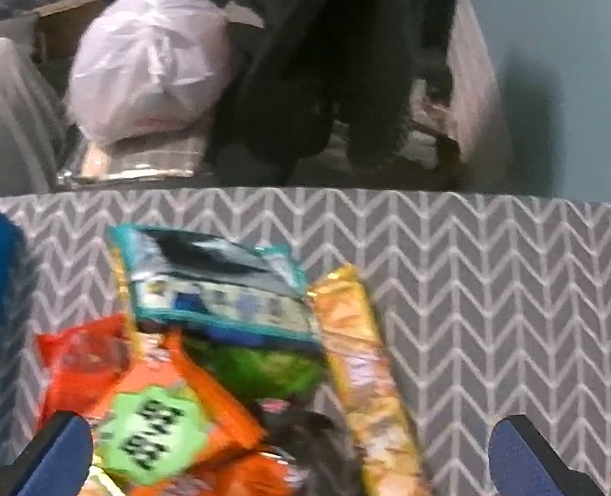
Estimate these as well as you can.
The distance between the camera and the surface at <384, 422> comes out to thirty centimetres.
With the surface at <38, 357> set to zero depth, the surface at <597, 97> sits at seven centimetres.
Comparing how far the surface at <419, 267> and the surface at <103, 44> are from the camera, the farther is the surface at <103, 44>.
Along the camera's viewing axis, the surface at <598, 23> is forty centimetres out.
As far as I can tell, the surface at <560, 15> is forty-nine centimetres from the camera.
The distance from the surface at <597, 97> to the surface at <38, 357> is sixty-one centimetres.
